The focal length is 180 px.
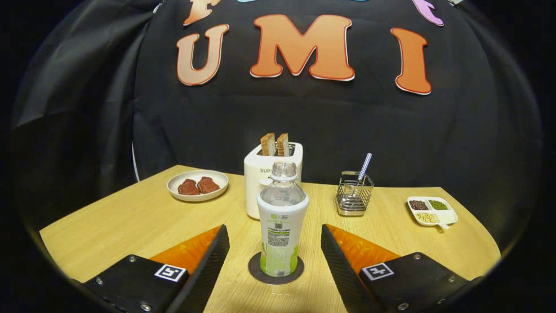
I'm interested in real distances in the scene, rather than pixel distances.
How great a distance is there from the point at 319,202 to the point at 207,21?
93.6 centimetres

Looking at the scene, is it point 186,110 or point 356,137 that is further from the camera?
point 186,110

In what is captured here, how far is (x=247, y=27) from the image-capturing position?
0.522 m

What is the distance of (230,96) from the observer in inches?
24.19

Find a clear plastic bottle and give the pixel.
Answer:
(280,225)

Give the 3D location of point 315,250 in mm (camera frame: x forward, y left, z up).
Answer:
(283, -67, -191)

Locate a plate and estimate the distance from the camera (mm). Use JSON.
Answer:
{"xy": [198, 185], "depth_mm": 510}

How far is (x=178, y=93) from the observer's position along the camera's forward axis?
0.678 metres

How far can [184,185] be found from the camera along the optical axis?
19.45 inches

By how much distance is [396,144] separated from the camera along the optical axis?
519mm

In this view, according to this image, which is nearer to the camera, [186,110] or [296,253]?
[296,253]

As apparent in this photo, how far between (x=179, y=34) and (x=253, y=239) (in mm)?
1004

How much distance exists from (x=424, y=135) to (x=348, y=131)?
28.8cm

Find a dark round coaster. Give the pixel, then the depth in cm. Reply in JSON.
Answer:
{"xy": [276, 280], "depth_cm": 22.0}

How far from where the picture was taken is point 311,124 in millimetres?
570

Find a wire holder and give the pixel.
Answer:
[354,194]

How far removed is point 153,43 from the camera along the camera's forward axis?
651 millimetres

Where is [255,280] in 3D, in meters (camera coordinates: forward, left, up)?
(0.222, 0.034, -0.220)

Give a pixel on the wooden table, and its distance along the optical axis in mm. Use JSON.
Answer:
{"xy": [136, 225], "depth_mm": 306}

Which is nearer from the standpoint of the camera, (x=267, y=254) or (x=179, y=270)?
(x=179, y=270)

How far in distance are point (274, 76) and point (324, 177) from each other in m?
0.422

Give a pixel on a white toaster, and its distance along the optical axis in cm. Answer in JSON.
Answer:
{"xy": [262, 180], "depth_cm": 34.9}

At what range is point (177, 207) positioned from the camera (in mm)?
408
